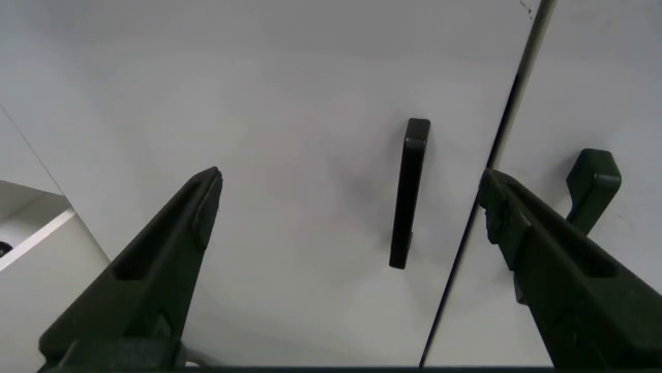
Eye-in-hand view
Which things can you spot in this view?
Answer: I can see two dark gripper fingers, a slim black bar on a pale panel, a dark seam, another dark handle-like piece and part of a pale open compartment.
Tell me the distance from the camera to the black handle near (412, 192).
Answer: 7.1 in
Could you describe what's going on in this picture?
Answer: Two dark gripper fingers reach in from the lower left and lower right toward a pale, flat surface. A slim black bar stands out between them, and a dark seam runs beside it. Another dark, blocky piece is partly hidden behind the right finger, and a pale compartment shows at the left edge.
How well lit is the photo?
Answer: It's rather dim and muted, with the pale surfaces looking grey and the dark parts showing little detail.
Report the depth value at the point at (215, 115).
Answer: 8.9 in
